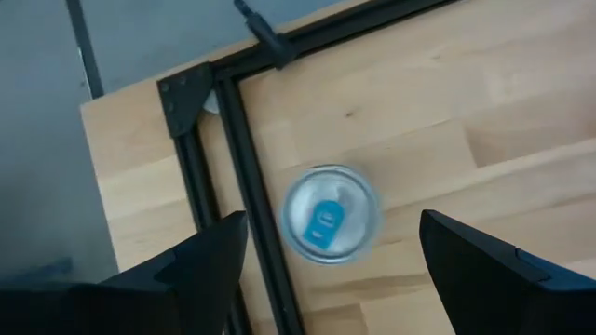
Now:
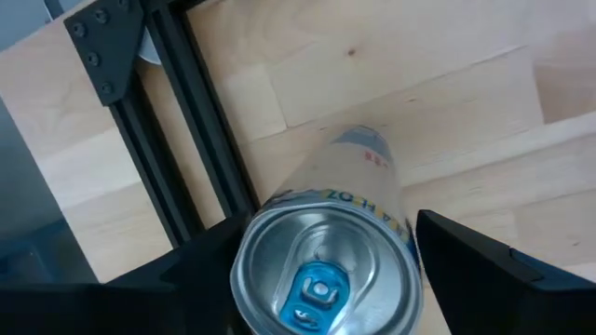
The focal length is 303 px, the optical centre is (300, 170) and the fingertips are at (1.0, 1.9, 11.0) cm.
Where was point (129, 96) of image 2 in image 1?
[191, 133]
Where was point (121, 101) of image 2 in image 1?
[184, 136]
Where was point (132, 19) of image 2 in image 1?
[204, 83]
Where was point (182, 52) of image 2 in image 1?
[235, 107]
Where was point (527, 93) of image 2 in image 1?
[463, 147]
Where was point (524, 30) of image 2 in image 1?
[456, 106]
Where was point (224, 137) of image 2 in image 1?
[256, 167]
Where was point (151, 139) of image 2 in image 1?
[199, 165]
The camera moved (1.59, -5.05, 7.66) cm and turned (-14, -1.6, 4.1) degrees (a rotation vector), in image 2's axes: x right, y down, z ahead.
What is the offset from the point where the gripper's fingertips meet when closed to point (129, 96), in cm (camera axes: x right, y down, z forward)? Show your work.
In image 1: (191, 133)
Lens distortion: small
With the camera's turn undone = (191, 133) rotated by (14, 1.6, -4.1) degrees = (189, 63)
Shift in x = 189 − 129 = 60 px
Pixels from centre = 189 − 300 = -111 px
Depth = (focal length × move right − pixels from centre × move ahead) ÷ shift = (303 × 1.59 − (-111) × 7.66) ÷ 60 = (481.77 − (-850.26)) ÷ 60 = 1332.03 ÷ 60 = 22.2 cm
Right of the camera ≈ -12.7 cm
Down from the camera ≈ -5.5 cm
From the fingertips = (right, down, depth) − fingertips = (-12.7, -5.5, 22.2) − (1.0, 1.9, 11.0) = (-13.7, -7.4, 11.2) cm
Is that point where the fingertips would close? no
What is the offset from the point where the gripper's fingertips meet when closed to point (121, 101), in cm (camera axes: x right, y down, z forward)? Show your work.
In image 1: (184, 136)
Lens distortion: small
With the camera's turn undone = (184, 136) rotated by (14, 1.6, -4.1) degrees = (182, 67)
Shift in x = 182 − 121 = 61 px
Pixels from centre = 182 − 300 = -118 px
Depth = (focal length × move right − pixels from centre × move ahead) ÷ shift = (303 × 1.59 − (-118) × 7.66) ÷ 61 = (481.77 − (-903.88)) ÷ 61 = 1385.65 ÷ 61 = 22.7 cm
Right of the camera = (x − centre x) × depth ÷ focal length = (121 − 300) × 22.7 ÷ 303 = -13.4 cm
Down from the camera = (y − centre y) × depth ÷ focal length = (101 − 170) × 22.7 ÷ 303 = -5.2 cm
From the fingertips = (right, down, depth) − fingertips = (-13.4, -5.2, 22.7) − (1.0, 1.9, 11.0) = (-14.4, -7.1, 11.7) cm
Is that point where the fingertips would close? no
